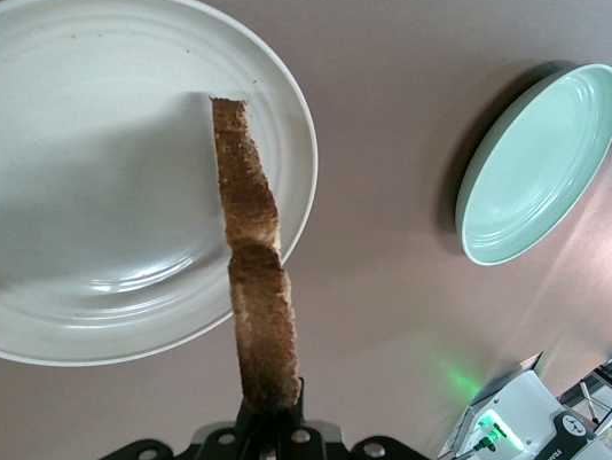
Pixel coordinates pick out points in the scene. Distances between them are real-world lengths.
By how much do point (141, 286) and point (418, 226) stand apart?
23.8cm

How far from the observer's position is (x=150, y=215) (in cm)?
23.0

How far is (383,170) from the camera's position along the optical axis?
32.7 cm

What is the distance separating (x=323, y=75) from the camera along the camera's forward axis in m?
0.257

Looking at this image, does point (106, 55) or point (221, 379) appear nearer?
point (106, 55)

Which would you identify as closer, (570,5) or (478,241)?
(570,5)

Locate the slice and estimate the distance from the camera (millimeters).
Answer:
(255, 289), 126 millimeters

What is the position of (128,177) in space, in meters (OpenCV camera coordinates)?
(-0.086, -0.025, 0.214)

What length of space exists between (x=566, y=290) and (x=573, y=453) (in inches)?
9.94

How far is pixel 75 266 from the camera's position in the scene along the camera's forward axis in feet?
0.735

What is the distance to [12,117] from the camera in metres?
0.179

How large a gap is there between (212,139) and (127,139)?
41 mm

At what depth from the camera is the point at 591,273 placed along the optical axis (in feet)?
2.384

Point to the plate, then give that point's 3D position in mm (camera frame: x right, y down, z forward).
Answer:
[60,162], at (-108, -30, 194)

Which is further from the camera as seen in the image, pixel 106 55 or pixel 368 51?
pixel 368 51

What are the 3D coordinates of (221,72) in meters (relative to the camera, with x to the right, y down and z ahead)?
(-0.041, -0.075, 0.214)

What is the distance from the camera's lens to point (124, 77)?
196mm

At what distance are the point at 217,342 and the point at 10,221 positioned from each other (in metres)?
0.176

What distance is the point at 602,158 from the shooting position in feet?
1.458
